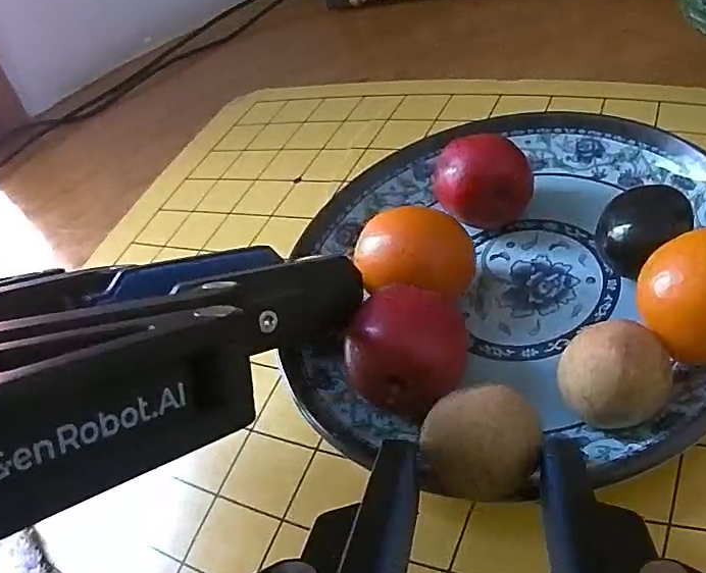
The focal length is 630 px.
Estimate how far the point at <673, 9> lies from the point at <310, 99> in the physical scene. -> 8 inches
What distance separates the point at <673, 9> from the camera? -> 12 inches
What's the z-distance of the point at <191, 332> from the camera? -> 3 inches
Estimate the distance between the camera and the point at <103, 259>. -> 11 inches
Camera-to-point at <310, 99> range? -> 13 inches
Give the depth of the point at <323, 116> relative to the camera. -> 12 inches
Could you check if the point at <468, 443> is closer to the camera than 2 inches? True or false? -> false
